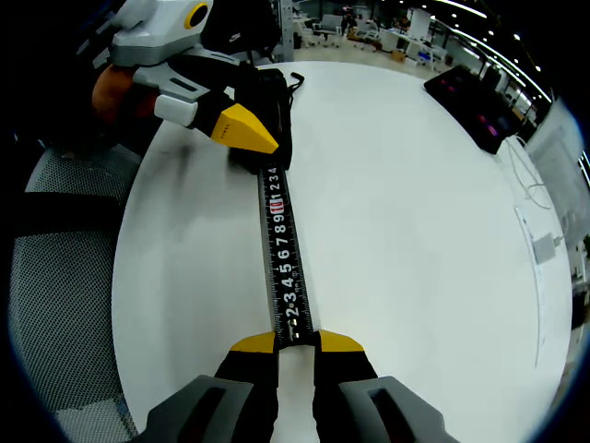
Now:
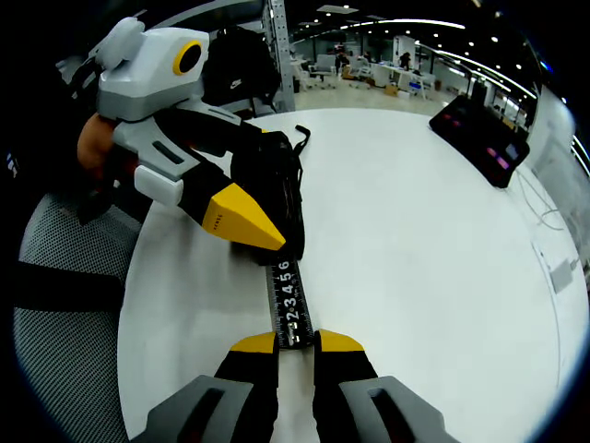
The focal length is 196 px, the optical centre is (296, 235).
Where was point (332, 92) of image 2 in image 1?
[335, 51]
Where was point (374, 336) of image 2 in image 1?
[350, 239]
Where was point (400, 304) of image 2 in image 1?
[375, 215]
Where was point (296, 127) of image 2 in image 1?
[291, 74]
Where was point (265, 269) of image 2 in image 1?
[257, 177]
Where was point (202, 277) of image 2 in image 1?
[198, 190]
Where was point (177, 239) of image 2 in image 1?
[177, 164]
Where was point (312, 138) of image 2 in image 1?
[306, 85]
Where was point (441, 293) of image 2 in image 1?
[415, 215]
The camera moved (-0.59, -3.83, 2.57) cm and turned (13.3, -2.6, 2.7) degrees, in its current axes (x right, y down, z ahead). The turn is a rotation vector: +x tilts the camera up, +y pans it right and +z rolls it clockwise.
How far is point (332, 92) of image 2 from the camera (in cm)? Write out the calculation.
Same point in image 1: (335, 51)
Lens distortion: too large to triangulate
Depth by eye ≈ 280.3 cm
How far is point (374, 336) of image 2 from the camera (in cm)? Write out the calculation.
Same point in image 1: (350, 239)
Lens distortion: too large to triangulate
Depth by eye ≈ 12.3 cm
